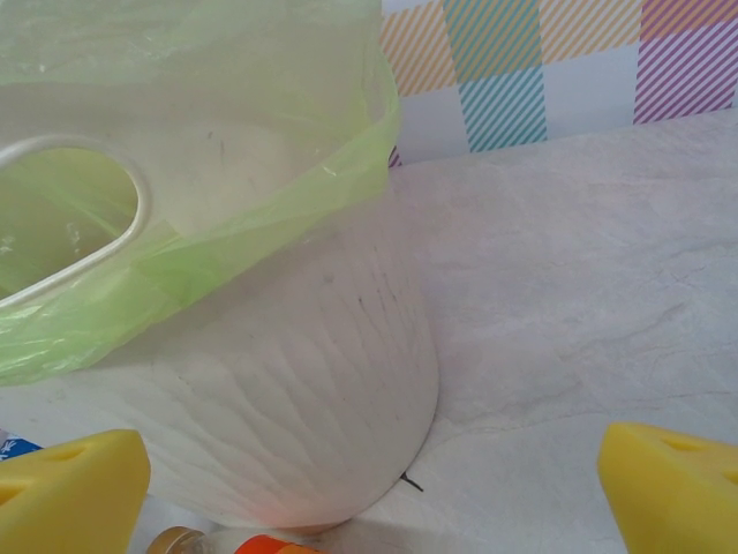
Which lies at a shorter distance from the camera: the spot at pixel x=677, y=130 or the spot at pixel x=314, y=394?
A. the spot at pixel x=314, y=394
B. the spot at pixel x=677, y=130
A. the spot at pixel x=314, y=394
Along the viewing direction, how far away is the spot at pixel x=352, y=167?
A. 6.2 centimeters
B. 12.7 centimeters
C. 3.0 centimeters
B. 12.7 centimeters
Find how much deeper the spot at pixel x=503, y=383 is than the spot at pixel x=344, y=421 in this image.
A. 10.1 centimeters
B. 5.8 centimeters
A. 10.1 centimeters
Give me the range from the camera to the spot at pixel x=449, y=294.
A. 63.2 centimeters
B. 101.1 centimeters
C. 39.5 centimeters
C. 39.5 centimeters
